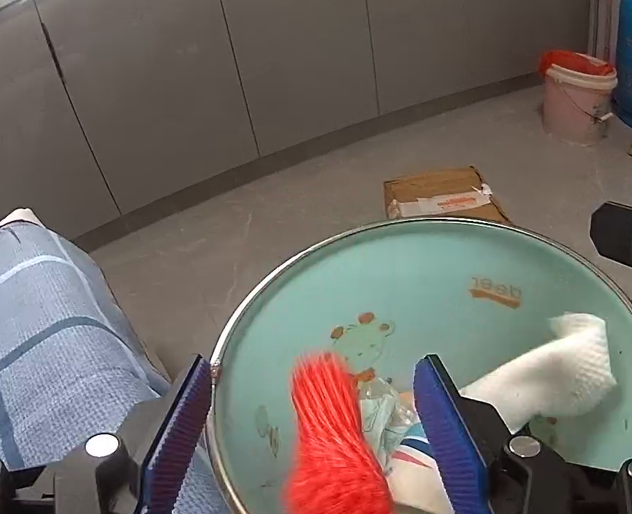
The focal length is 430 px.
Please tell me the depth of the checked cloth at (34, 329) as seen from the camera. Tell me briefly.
Somewhere near 23.1 cm.
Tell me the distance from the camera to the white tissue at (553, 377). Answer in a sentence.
Its depth is about 20.6 cm.
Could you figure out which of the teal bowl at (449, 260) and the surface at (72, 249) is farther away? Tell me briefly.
the surface at (72, 249)
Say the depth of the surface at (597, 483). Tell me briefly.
Estimated at 6.4 cm.
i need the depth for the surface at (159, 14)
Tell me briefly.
84.4 cm from the camera.
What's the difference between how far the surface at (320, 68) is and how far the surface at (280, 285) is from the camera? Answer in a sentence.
The surface at (320, 68) sits 87.8 cm further back.
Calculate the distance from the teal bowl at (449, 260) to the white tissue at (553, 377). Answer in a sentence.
It comes to 9.9 cm.
